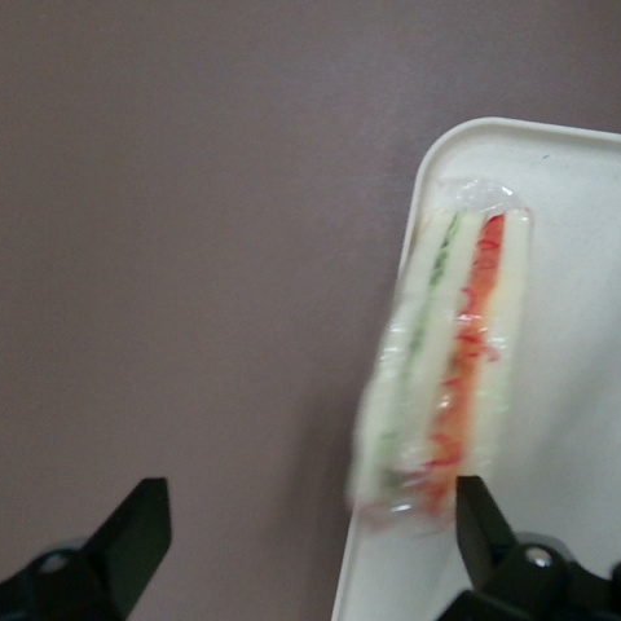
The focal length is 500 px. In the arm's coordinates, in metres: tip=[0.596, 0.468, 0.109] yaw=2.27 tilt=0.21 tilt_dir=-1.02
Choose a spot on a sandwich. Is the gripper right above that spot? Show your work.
Sandwich: at (446, 375)
Where the gripper would land: (364, 407)
Error right in the image ≈ 0.038 m
Error up in the image ≈ 0.017 m
Image right, in the arm's axes = (cos(yaw), sin(yaw)) = (cos(2.27), sin(2.27)) = (-0.644, 0.765)
Image up, in the arm's axes = (-sin(yaw), cos(yaw)) = (-0.765, -0.644)
Move = error right × image right + error up × image up = 0.038 × (-0.644, 0.765) + 0.017 × (-0.765, -0.644) = (-0.037, 0.018) m
Target = tip + move = (0.596, 0.468) + (-0.037, 0.018) = (0.559, 0.486) m
Distance to move = √((-0.037)² + 0.018²) = 0.041 m
Lined up (within 0.02 m)? 0.041 ≥ 0.02, so no
